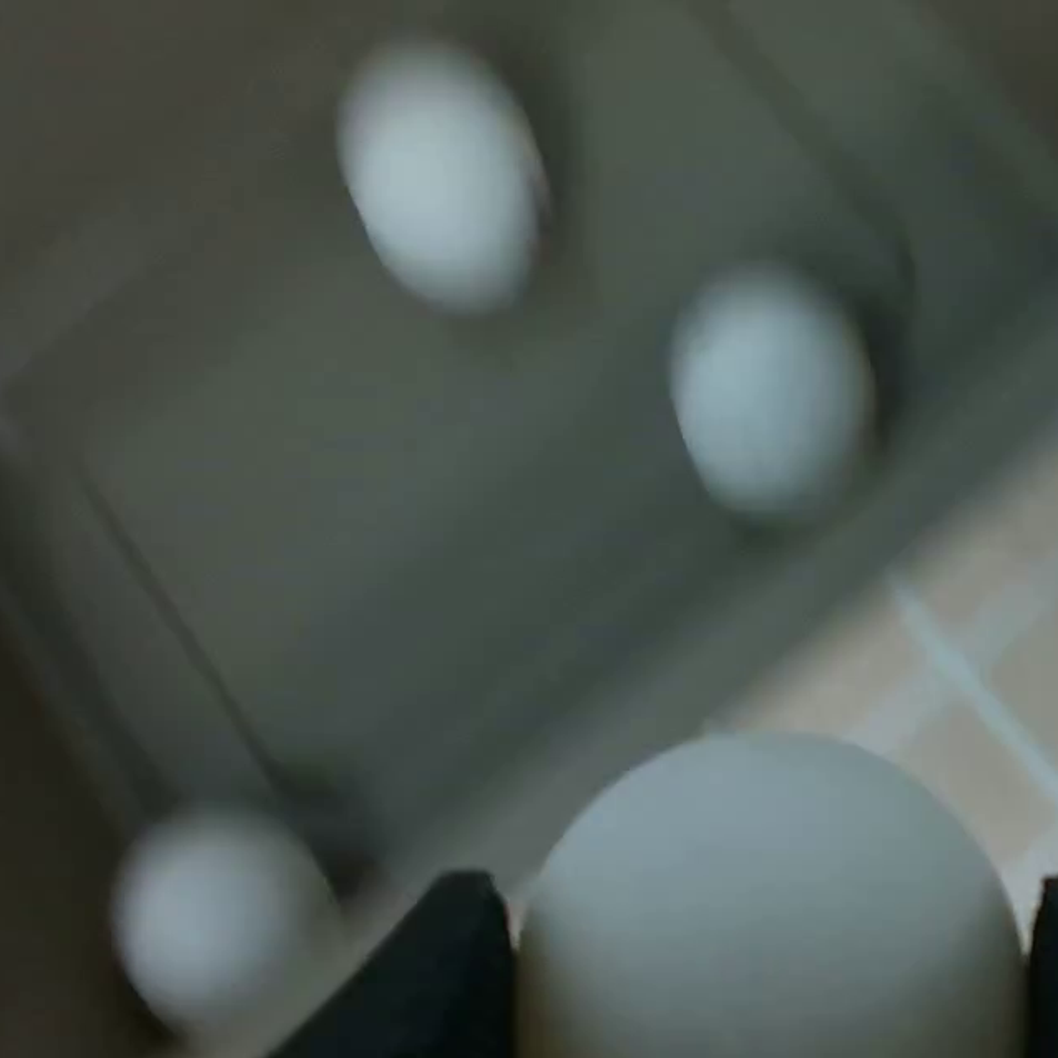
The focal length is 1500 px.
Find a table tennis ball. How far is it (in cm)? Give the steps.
Location: (769, 990)
Opposite edges: (520, 964), (1022, 964)
Size in the image = 1022 − 520 = 502 px
Real size ≈ 3.6 cm
Distance from the camera = focal length × real size / size in the image = 1500 × 3.6 / 502 = 10.8 cm
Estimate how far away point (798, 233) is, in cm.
32.1
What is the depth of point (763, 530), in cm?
30.8
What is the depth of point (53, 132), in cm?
32.8
